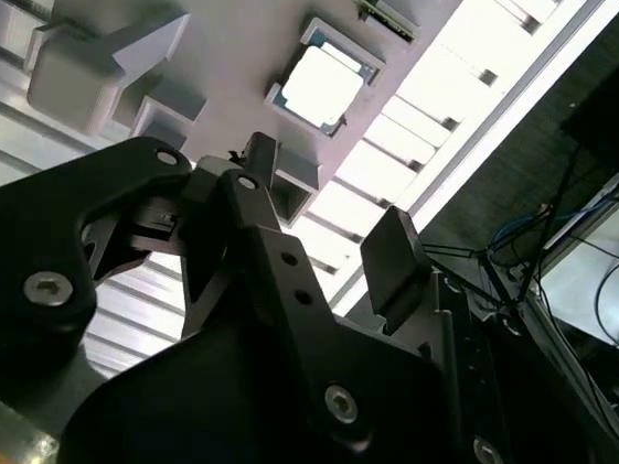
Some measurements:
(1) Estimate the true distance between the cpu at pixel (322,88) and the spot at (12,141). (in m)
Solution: Estimated: 0.240m.
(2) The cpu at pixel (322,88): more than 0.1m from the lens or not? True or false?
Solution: True.
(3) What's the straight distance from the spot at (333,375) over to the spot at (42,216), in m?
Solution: ~0.055m
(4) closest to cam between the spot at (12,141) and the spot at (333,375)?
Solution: The spot at (333,375) is in front.
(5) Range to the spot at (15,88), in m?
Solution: Looks like 0.301m.
